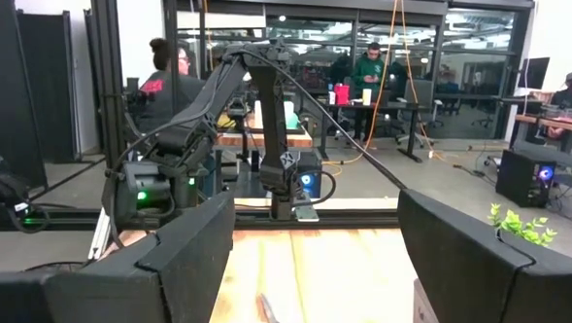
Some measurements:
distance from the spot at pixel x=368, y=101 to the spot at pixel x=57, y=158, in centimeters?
about 358.9 centimeters

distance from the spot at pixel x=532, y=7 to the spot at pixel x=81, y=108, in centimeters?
about 608.9 centimeters

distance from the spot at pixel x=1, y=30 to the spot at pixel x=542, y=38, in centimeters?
about 601.5 centimeters

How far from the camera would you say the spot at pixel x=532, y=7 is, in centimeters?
about 430.3 centimeters

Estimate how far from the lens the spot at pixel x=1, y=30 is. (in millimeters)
about 2509 millimeters

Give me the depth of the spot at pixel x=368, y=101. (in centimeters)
about 372.2 centimeters

